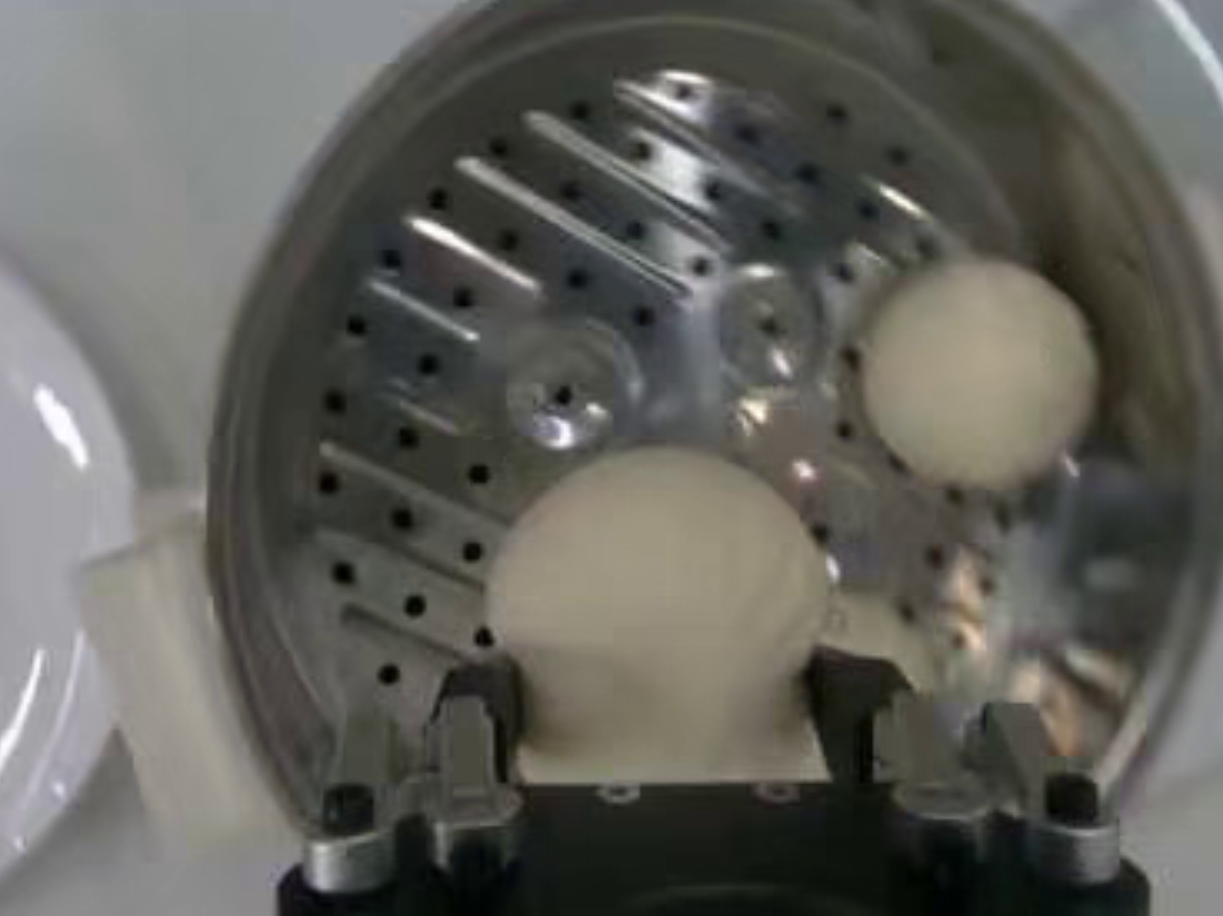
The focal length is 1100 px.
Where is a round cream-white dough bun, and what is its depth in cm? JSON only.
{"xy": [981, 348], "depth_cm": 34.2}
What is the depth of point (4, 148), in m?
0.432
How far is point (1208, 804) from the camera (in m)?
0.604
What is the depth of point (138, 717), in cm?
27.9
